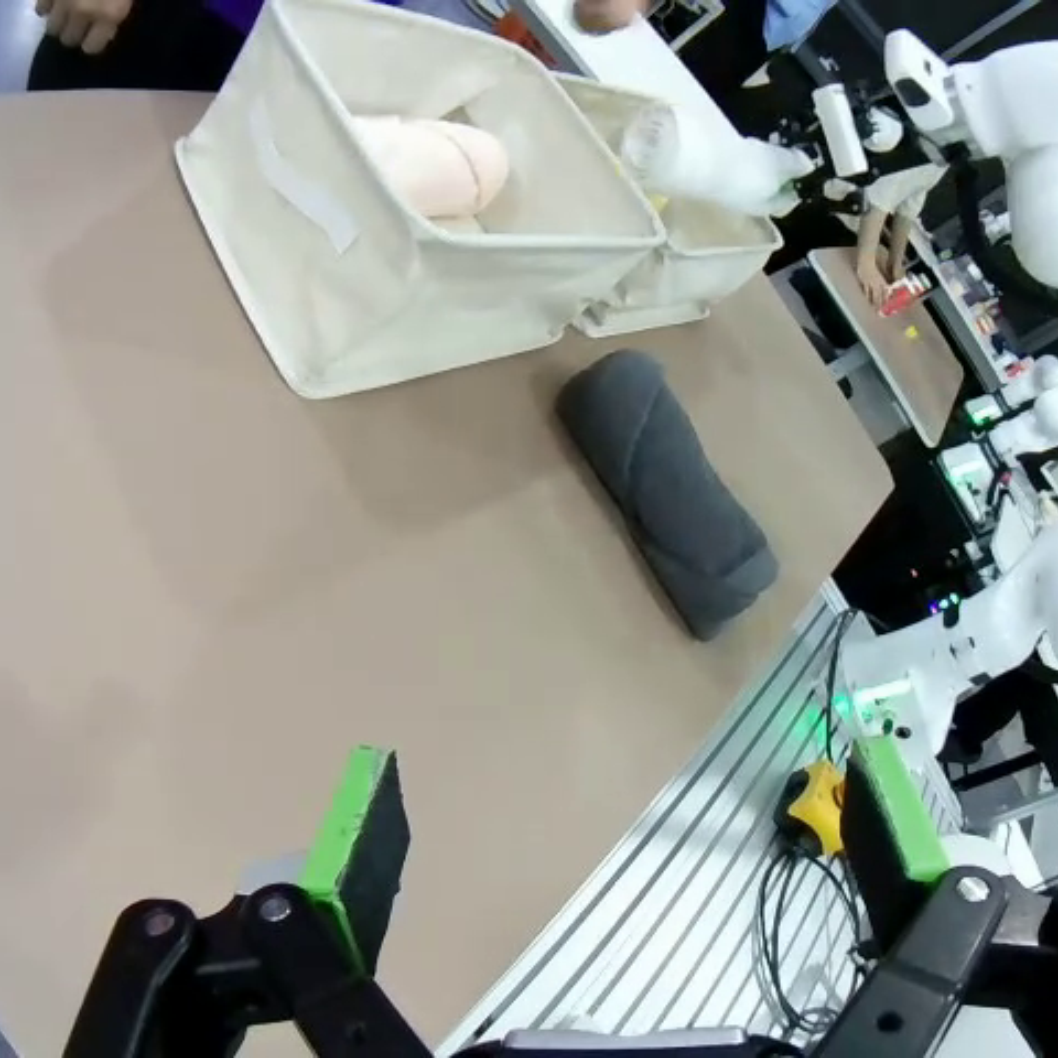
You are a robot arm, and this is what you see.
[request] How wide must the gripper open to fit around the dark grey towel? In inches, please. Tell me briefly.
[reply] In reality, the dark grey towel is 2.9 inches wide.
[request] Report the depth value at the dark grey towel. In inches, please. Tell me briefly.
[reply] The dark grey towel has a depth from the camera of 22.2 inches.
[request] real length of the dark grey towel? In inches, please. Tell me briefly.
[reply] Measured end to end, the dark grey towel is approximately 8.1 inches.
